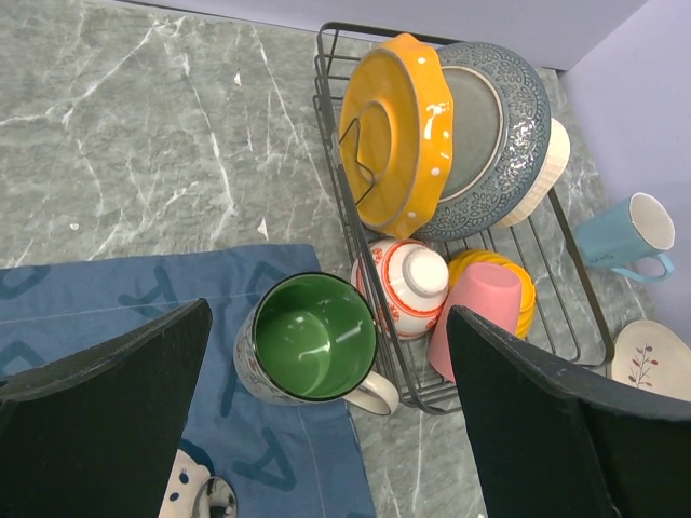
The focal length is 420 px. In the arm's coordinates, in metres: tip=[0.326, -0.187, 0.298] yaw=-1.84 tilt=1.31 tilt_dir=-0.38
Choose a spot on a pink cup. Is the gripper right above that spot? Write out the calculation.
Pink cup: pixel (488, 288)
Where the gripper would land: (219, 391)
Error right in the image ~ 0.203 m
Error up in the image ~ 0.087 m
Image right, in the arm's axes = (cos(yaw), sin(yaw)) = (cos(-1.84), sin(-1.84)) = (-0.266, -0.964)
Image up, in the arm's axes = (-sin(yaw), cos(yaw)) = (0.964, -0.266)
Move = error right * image right + error up * image up = 0.203 * (-0.266, -0.964) + 0.087 * (0.964, -0.266) = (0.030, -0.219) m
New position = tip + move = (0.326, -0.187) + (0.030, -0.219) = (0.356, -0.406) m
Length of the move = sqrt(0.030**2 + (-0.219)**2) = 0.221 m
Lined up (within 0.02 m)? 0.221 >= 0.02, so no
